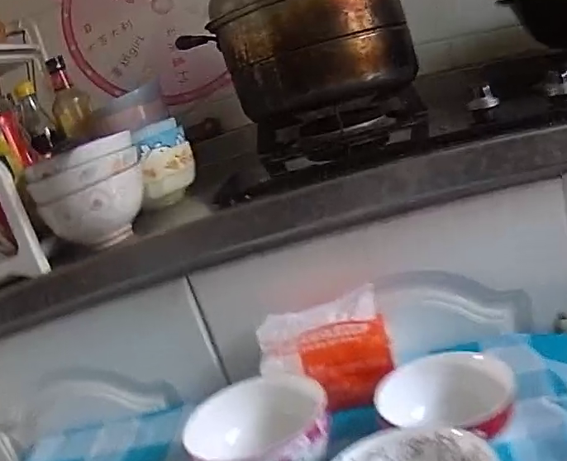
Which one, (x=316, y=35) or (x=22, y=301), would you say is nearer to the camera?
(x=22, y=301)

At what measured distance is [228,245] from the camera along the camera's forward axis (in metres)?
0.597

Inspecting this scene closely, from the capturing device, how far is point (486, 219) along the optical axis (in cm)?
59.4

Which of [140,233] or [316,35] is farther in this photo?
[316,35]

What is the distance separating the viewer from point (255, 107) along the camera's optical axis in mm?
788

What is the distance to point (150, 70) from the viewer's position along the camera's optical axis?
3.544 ft

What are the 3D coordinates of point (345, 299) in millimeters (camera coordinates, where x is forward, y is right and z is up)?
(598, 61, -67)

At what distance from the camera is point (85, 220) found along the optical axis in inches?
24.39

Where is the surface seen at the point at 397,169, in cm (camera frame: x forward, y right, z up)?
(56.5, 10.4, 5.8)

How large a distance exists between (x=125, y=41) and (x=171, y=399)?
68.8cm

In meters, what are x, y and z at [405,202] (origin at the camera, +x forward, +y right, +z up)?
(0.593, 0.117, 0.029)

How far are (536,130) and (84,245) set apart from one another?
47.6cm

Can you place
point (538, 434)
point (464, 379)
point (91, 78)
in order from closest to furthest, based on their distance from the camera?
point (538, 434)
point (464, 379)
point (91, 78)

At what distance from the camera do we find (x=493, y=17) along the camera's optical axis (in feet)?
3.335

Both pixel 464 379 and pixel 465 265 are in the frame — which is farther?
pixel 465 265

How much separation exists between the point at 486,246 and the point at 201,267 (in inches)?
11.36

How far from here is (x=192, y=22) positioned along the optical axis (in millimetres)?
1054

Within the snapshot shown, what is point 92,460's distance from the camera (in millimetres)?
605

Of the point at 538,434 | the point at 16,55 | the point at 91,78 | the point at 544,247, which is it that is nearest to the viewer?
the point at 538,434

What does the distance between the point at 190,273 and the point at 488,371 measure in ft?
1.027

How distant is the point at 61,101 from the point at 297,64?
0.401m

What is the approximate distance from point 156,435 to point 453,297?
0.343m

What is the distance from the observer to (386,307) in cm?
62.4
